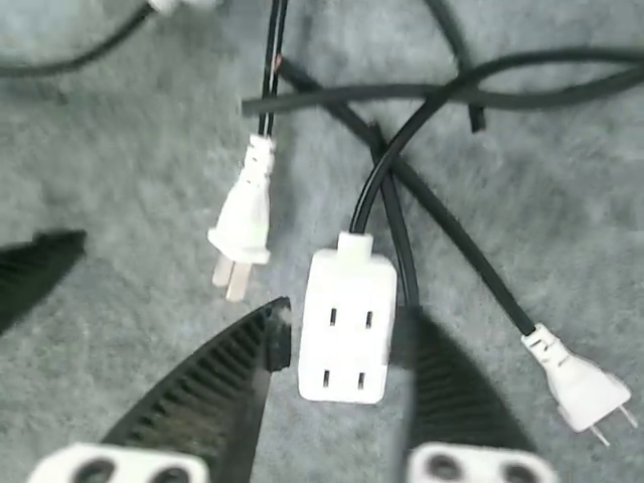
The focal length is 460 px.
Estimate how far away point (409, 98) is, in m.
0.157
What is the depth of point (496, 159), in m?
0.167
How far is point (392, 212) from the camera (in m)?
0.164
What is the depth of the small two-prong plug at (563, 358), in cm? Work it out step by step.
Real size ≈ 4.0 cm
Opposite edges: (539, 324), (605, 416)
Size in pixels = sqrt((605 - 539)^2 + (416 - 324)^2) = 113 px
Depth = focal length * real size / size in pixels = 460 * 4.0 / 113 = 16.3 cm
